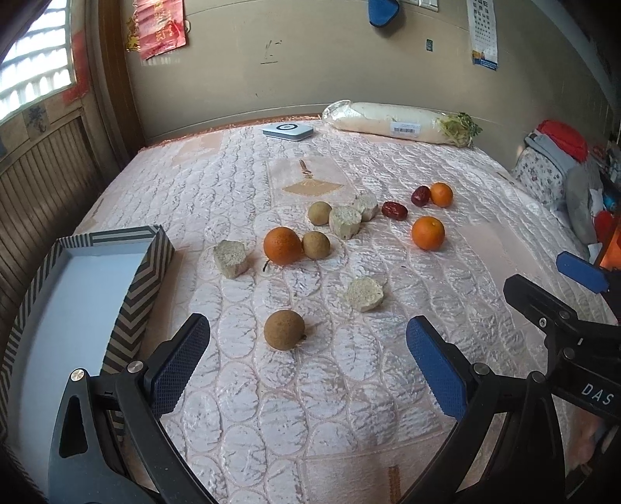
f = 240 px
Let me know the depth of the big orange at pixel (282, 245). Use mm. 191 millimetres
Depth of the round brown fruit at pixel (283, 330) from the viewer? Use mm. 144 millimetres
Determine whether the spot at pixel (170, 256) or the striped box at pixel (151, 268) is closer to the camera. the striped box at pixel (151, 268)
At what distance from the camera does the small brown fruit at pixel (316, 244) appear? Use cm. 20.1 centimetres
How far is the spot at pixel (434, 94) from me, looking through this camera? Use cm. 65.9 centimetres
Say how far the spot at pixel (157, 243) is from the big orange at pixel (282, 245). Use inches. 4.6 inches
